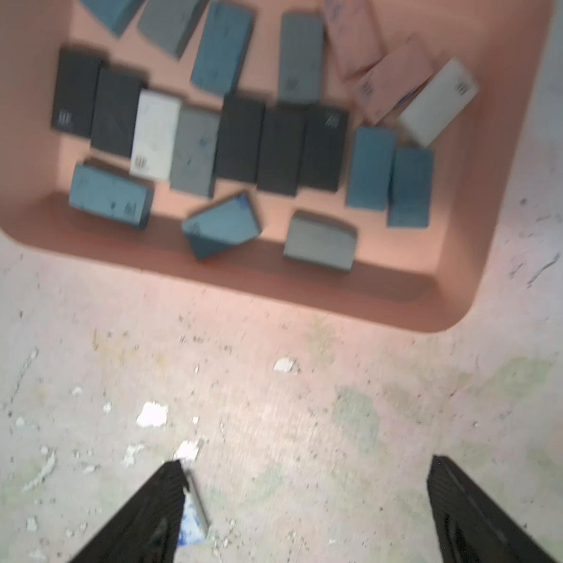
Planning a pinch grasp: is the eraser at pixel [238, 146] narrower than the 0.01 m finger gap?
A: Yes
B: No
B: No
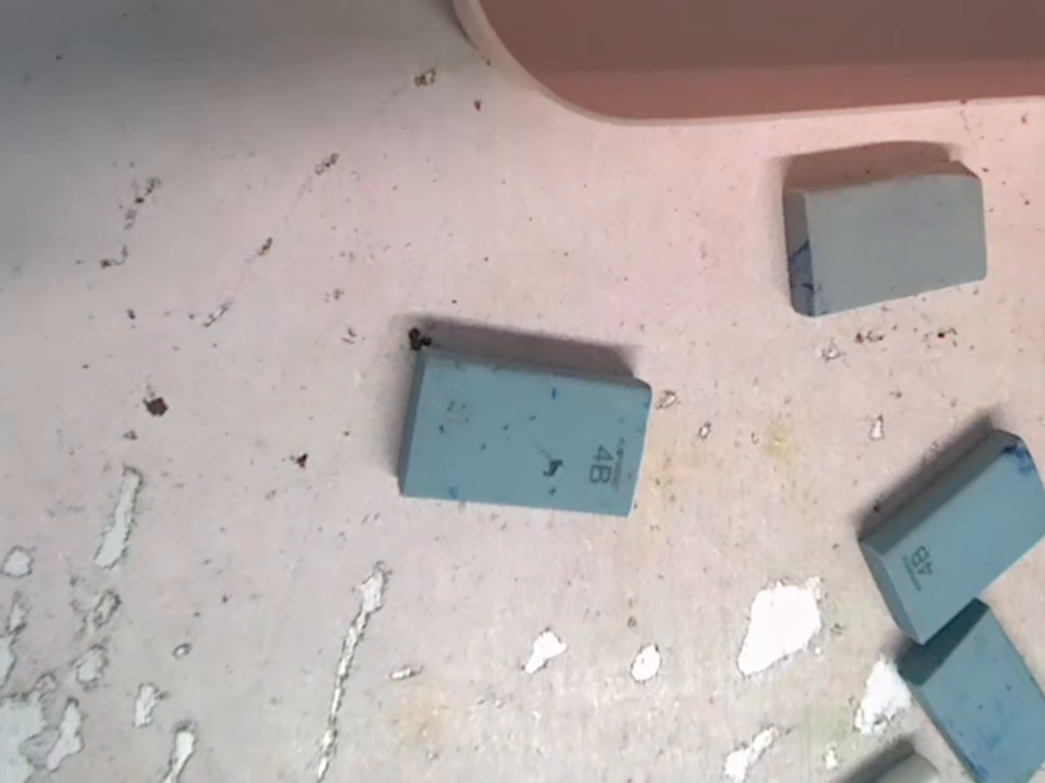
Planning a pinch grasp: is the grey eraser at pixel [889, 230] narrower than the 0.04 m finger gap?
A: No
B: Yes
B: Yes
